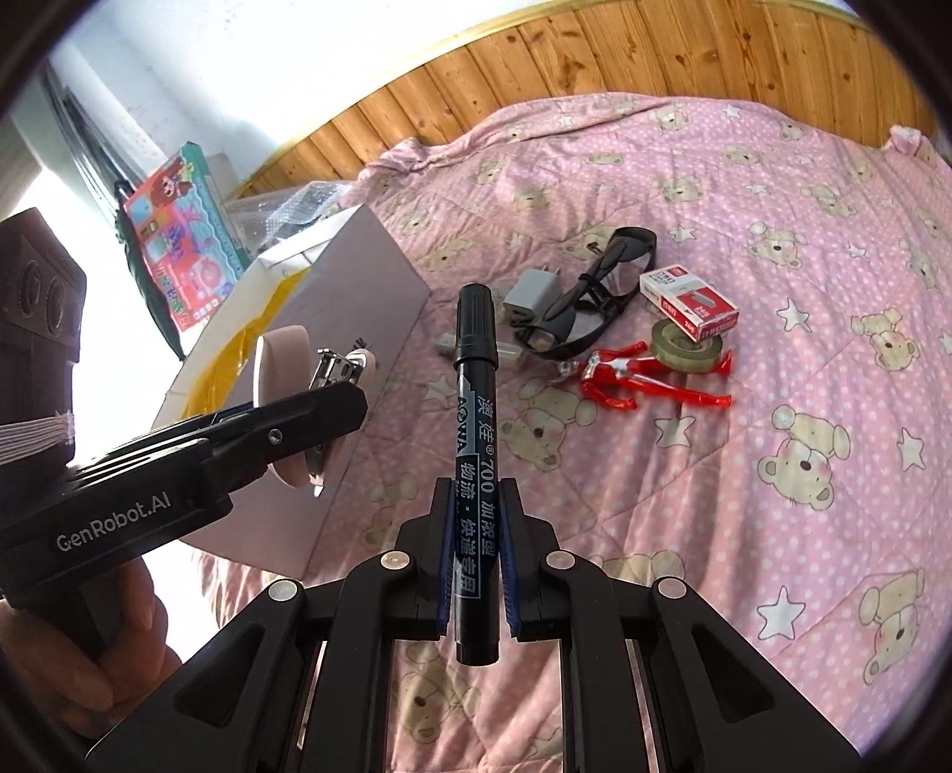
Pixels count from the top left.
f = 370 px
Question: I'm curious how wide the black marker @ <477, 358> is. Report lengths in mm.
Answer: 13

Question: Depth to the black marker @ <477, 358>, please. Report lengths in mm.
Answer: 127

